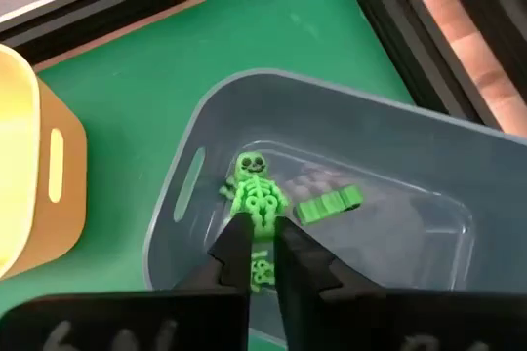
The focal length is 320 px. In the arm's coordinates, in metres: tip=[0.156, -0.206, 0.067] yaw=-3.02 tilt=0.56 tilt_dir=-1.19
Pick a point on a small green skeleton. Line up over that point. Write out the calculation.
Small green skeleton: pixel (257, 205)
Where the gripper would land: (272, 231)
Error right in the image ≈ -0.003 m
Error up in the image ≈ 0.009 m
Image right, in the arm's axes = (cos(yaw), sin(yaw)) = (cos(-3.02), sin(-3.02)) = (-0.993, -0.121)
Image up, in the arm's axes = (-sin(yaw), cos(yaw)) = (0.121, -0.993)
Move = error right × image right + error up × image up = -0.003 × (-0.993, -0.121) + 0.009 × (0.121, -0.993) = (0.004, -0.009) m
New position = tip + move = (0.156, -0.206) + (0.004, -0.009) = (0.160, -0.215) m
Length of the move = √(0.004² + (-0.009)²) = 0.010 m
Already lined up (within 0.02 m)? 0.010 < 0.02, so yes
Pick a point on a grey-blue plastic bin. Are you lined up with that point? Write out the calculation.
Grey-blue plastic bin: pixel (441, 232)
Where the gripper would land: (272, 231)
Error right in the image ≈ 0.093 m
Error up in the image ≈ 0.000 m
Image right, in the arm's axes = (cos(yaw), sin(yaw)) = (cos(-3.02), sin(-3.02)) = (-0.993, -0.121)
Image up, in the arm's axes = (-sin(yaw), cos(yaw)) = (0.121, -0.993)
Move = error right × image right + error up × image up = 0.093 × (-0.993, -0.121) + 0.000 × (0.121, -0.993) = (-0.092, -0.011) m
New position = tip + move = (0.156, -0.206) + (-0.092, -0.011) = (0.064, -0.217) m
Length of the move = √((-0.092)² + (-0.011)²) = 0.093 m
Lined up (within 0.02 m)? 0.093 ≥ 0.02, so no
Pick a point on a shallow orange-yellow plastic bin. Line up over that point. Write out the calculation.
Shallow orange-yellow plastic bin: pixel (3, 144)
Where the gripper would land: (272, 231)
Error right in the image ≈ -0.161 m
Error up in the image ≈ 0.051 m
Image right, in the arm's axes = (cos(yaw), sin(yaw)) = (cos(-3.02), sin(-3.02)) = (-0.993, -0.121)
Image up, in the arm's axes = (-sin(yaw), cos(yaw)) = (0.121, -0.993)
Move = error right × image right + error up × image up = -0.161 × (-0.993, -0.121) + 0.051 × (0.121, -0.993) = (0.166, -0.031) m
New position = tip + move = (0.156, -0.206) + (0.166, -0.031) = (0.322, -0.237) m
Length of the move = √(0.166² + (-0.031)²) = 0.169 m
Already lined up (within 0.02 m)? 0.169 ≥ 0.02, so no
